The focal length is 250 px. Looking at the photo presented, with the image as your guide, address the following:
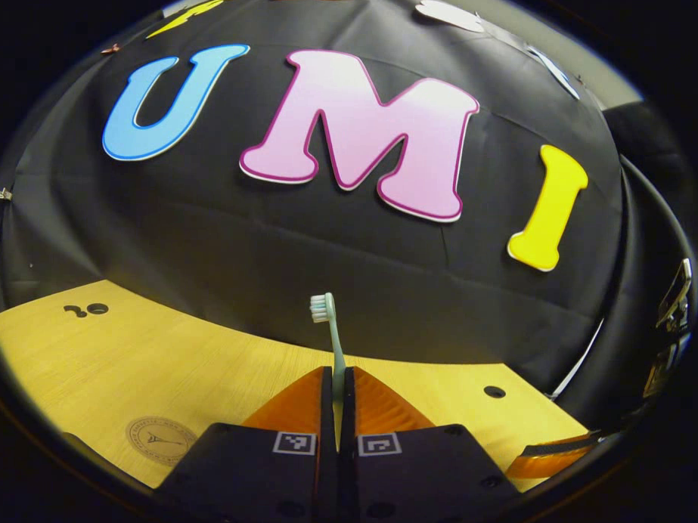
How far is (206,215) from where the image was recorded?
34.6cm

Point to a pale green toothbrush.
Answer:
[334, 341]

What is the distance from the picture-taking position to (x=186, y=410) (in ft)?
0.648

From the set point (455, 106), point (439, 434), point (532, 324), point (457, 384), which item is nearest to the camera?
point (439, 434)

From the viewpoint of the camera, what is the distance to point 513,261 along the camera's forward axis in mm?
415

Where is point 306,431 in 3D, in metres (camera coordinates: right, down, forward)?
(-0.016, 0.074, 0.070)

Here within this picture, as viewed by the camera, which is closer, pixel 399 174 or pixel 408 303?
pixel 399 174

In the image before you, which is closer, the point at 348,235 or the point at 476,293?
the point at 348,235

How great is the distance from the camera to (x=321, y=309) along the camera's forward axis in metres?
0.165

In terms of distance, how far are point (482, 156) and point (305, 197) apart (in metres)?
0.331

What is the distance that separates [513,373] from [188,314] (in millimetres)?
794

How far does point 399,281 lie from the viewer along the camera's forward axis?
40.8 centimetres

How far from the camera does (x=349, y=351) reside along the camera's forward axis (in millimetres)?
455

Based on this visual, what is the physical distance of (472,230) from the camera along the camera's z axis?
39.2cm

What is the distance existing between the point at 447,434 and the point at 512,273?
47.5 cm

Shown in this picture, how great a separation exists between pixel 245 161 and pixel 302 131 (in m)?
0.101

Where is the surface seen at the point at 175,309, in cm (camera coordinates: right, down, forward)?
(-39.3, 12.3, 43.6)

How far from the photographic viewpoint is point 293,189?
346mm

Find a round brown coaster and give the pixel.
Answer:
[160, 441]
